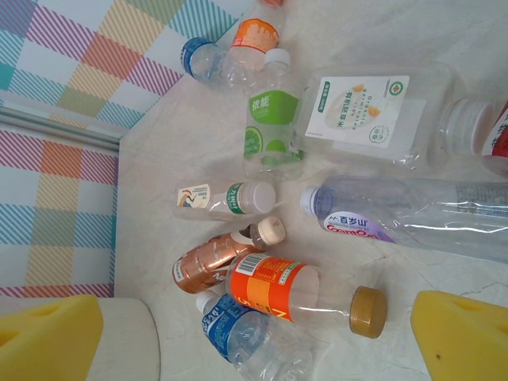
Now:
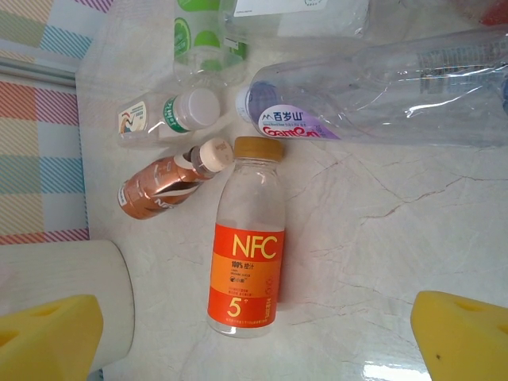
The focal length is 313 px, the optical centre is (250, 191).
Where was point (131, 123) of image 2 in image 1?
[192, 200]
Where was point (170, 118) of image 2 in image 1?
[232, 203]
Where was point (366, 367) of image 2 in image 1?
out of view
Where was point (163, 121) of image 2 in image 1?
[223, 203]
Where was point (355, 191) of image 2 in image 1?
[402, 283]
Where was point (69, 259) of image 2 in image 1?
[106, 317]
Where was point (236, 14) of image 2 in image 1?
[307, 134]
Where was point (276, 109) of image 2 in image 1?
[343, 214]
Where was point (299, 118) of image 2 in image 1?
[363, 224]
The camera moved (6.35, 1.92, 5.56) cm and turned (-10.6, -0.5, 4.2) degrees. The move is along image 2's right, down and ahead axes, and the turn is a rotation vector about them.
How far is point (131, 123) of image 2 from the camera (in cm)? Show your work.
Match in image 1: (192, 200)
Lens distortion: small
With the camera's turn undone = (192, 200) rotated by (10.6, 0.5, -4.2) degrees = (193, 146)
Shift in x = 193 - 131 = 62 px
Pixels from centre = 193 - 250 = -57 px
Depth = (focal length · move right - pixels from centre · move ahead) / shift = (313 · 6.35 - (-57) · 5.56) / 62 = (1987.55 - (-316.92)) / 62 = 2304.47 / 62 = 37.2 cm
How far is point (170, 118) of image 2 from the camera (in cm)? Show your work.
Match in image 1: (232, 203)
Lens distortion: small
With the camera's turn undone = (232, 203) rotated by (10.6, 0.5, -4.2) degrees = (233, 146)
Shift in x = 233 - 170 = 63 px
Pixels from centre = 233 - 250 = -17 px
Depth = (focal length · move right - pixels from centre · move ahead) / shift = (313 · 6.35 - (-17) · 5.56) / 63 = (1987.55 - (-94.52)) / 63 = 2082.07 / 63 = 33.0 cm
